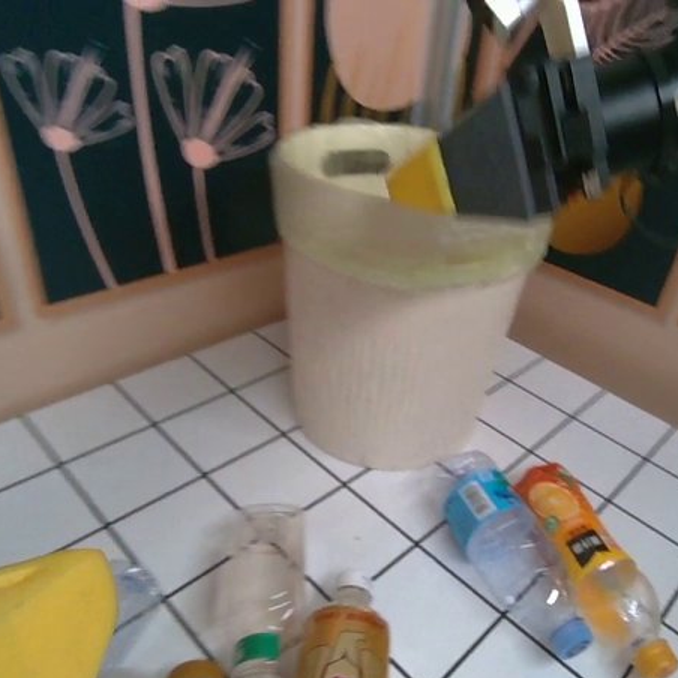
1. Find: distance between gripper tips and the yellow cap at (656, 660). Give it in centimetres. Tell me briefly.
It measures 44.0cm.
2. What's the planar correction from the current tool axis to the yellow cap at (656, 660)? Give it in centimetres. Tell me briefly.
The gripper should go 19.1cm right and 32.4cm down.
